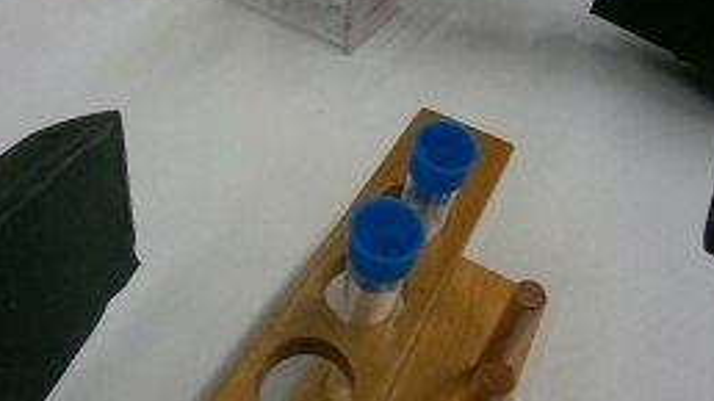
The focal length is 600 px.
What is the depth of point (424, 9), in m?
0.42
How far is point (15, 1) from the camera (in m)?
0.39
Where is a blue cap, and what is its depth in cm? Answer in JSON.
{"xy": [386, 244], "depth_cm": 12.6}
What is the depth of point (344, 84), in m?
0.35
